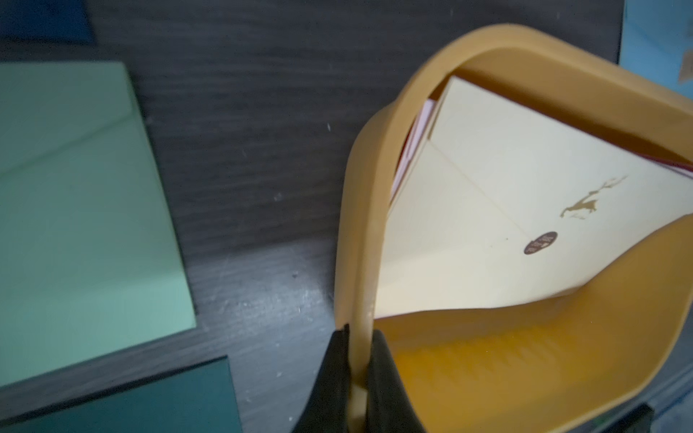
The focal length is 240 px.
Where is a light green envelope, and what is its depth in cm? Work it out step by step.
Position in the image: (95, 293)
Opposite edges: (97, 62), (97, 355)
Span in the image = 355 - 62 = 293 px
Real span: about 11.5 cm
Distance = focal length * real span / span in the image = 240 * 11.5 / 293 = 9.4 cm
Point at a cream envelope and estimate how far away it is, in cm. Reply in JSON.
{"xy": [523, 202], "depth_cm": 11.7}
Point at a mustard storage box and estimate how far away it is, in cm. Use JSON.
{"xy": [530, 367], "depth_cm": 15.5}
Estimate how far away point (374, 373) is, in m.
0.070
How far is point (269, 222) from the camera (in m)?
0.124
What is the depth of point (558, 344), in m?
0.172
